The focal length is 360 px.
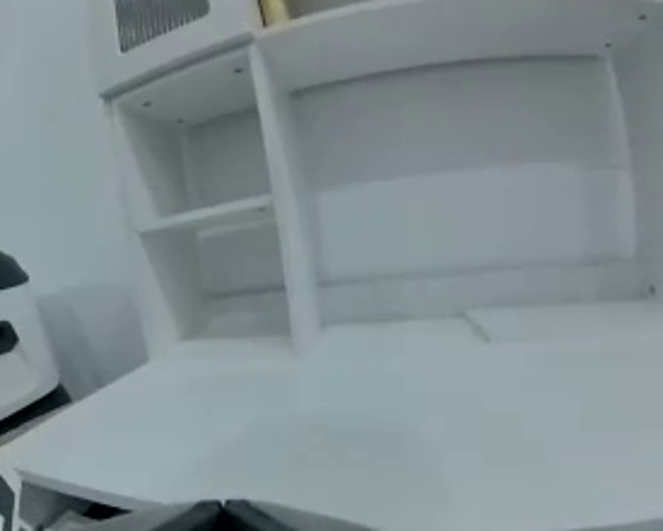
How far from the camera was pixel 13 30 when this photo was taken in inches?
30.90

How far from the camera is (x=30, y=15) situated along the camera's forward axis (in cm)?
77.4

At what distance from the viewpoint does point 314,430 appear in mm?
343

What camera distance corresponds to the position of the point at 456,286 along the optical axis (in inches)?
29.12

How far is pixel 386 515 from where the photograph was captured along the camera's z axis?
0.22 metres

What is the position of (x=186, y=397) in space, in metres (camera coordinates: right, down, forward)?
(-0.187, 0.174, 0.432)

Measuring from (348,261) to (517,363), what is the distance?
0.38 metres

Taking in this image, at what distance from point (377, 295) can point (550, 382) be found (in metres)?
0.40

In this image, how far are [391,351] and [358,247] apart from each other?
10.06 inches

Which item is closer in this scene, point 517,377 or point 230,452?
point 230,452

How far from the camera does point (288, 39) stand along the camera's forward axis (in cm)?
53.2

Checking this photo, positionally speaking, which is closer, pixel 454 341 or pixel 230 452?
pixel 230 452

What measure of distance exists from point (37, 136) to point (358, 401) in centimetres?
109.3

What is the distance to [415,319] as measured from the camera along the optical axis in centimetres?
74.2

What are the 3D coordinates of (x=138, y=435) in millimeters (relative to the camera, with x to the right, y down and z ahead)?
(-204, 185, 326)

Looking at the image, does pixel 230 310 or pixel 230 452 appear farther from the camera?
pixel 230 310

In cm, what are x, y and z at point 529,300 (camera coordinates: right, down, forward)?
(39.5, 5.8, 72.6)

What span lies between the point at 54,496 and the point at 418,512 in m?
0.43

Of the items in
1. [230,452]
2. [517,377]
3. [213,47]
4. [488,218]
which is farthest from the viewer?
[488,218]

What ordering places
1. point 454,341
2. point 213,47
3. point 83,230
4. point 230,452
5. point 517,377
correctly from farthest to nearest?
point 83,230 → point 454,341 → point 213,47 → point 517,377 → point 230,452

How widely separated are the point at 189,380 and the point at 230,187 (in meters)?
0.44

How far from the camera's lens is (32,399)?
60.1 cm

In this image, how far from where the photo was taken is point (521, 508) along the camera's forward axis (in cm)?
21.9
